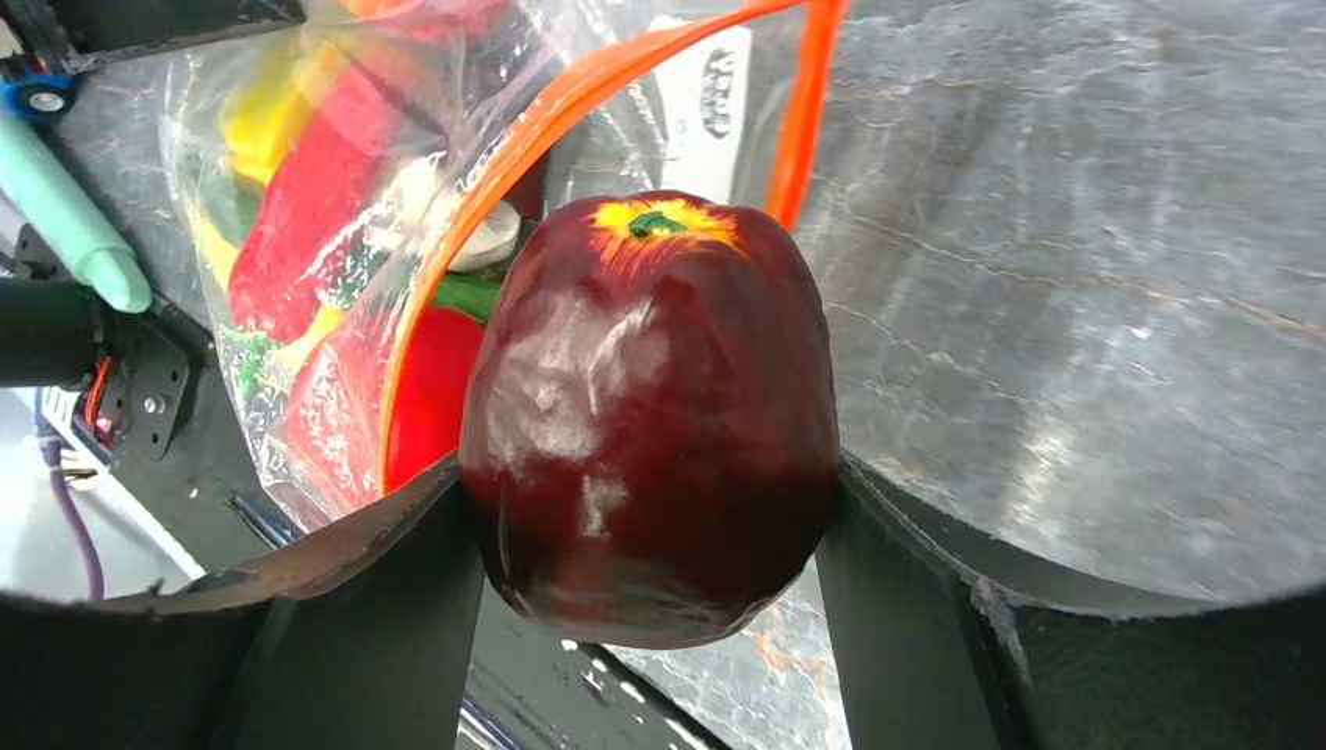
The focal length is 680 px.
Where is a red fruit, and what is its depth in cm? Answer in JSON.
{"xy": [651, 433], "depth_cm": 9.9}
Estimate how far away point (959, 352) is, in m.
0.216
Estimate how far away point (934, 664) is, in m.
0.079
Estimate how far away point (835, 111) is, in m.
0.230
